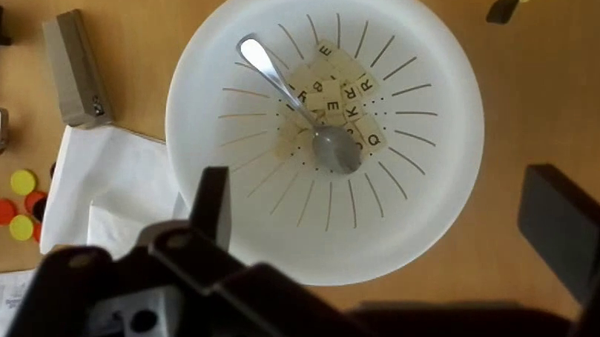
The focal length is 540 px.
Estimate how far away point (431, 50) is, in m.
0.45
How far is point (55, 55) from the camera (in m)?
0.62
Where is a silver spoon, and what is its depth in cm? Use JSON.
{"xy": [336, 147], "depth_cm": 57.0}
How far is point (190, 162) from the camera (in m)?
0.48
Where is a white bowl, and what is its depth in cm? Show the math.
Location: (435, 174)
Opposite edges: (174, 73), (476, 179)
Apparent span = sqrt((476 - 174)^2 + (179 - 73)^2) = 320 px
True span ≈ 26.8 cm
Depth = focal length * true span / apparent span = 540 * 26.8 / 320 = 45.2 cm
